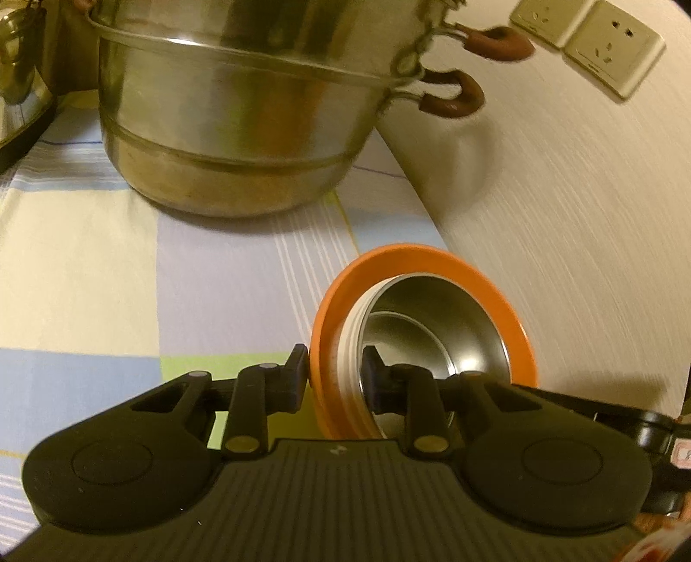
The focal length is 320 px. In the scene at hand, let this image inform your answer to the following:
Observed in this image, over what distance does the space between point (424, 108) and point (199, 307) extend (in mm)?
211

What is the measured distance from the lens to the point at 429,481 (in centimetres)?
4.8

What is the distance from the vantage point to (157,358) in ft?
0.56

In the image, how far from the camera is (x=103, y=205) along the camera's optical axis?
209 mm

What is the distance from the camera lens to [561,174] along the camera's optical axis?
0.757 feet

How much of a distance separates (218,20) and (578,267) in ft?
1.01

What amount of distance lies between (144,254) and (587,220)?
14.04 inches

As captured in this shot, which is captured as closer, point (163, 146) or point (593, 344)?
point (163, 146)

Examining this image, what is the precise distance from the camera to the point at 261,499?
4.4 cm

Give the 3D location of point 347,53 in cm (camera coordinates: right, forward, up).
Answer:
(0.5, 14.1, 11.5)

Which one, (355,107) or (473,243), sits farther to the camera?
(473,243)

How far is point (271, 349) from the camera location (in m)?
0.21

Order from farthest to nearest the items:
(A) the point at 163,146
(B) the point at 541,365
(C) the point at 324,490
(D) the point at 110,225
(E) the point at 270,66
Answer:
(B) the point at 541,365 → (D) the point at 110,225 → (A) the point at 163,146 → (E) the point at 270,66 → (C) the point at 324,490

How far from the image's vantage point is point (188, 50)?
0.11 m

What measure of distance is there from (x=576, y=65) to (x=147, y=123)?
352mm

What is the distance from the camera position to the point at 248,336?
0.671ft

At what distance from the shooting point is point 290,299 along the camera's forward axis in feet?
0.77

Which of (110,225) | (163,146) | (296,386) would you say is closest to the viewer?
(296,386)

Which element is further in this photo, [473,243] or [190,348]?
[473,243]

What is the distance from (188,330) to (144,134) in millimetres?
128

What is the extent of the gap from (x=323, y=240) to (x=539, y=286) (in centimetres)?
20.8

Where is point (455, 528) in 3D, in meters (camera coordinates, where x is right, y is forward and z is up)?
(0.019, 0.036, -0.040)

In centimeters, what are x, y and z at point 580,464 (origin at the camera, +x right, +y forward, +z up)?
(4.9, 4.2, -3.9)
